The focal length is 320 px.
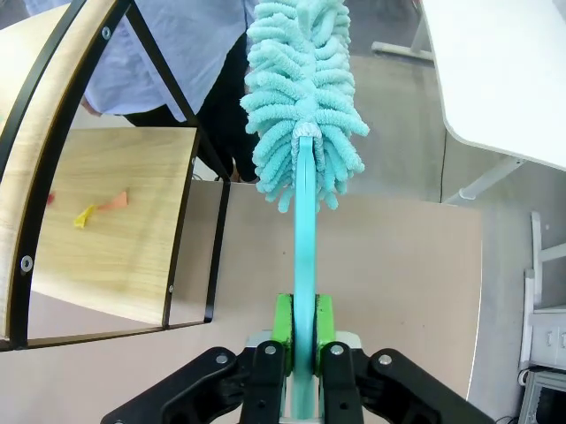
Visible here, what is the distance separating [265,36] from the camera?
0.504ft

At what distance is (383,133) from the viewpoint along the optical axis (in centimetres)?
138.2

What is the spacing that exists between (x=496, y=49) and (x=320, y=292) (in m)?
0.692

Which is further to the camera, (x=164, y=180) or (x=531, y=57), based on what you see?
(x=531, y=57)

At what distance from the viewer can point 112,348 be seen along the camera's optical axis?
41.5 centimetres

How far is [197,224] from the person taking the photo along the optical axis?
454mm

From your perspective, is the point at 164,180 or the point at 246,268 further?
the point at 246,268

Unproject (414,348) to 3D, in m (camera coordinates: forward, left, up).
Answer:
(0.401, -0.188, -0.185)

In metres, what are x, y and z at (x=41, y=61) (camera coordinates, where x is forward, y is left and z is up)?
(0.103, 0.110, 0.072)

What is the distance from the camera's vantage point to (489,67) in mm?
541

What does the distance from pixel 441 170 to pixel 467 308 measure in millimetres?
1089

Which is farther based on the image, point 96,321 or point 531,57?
point 531,57

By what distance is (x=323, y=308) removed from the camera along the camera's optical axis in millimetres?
139

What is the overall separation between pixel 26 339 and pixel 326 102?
18.4cm

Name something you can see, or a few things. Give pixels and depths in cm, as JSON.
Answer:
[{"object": "duster", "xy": [301, 98], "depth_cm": 14.8}]

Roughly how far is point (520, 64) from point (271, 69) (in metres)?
0.766

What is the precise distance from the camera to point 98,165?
0.311 m

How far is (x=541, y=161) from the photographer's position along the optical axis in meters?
0.475
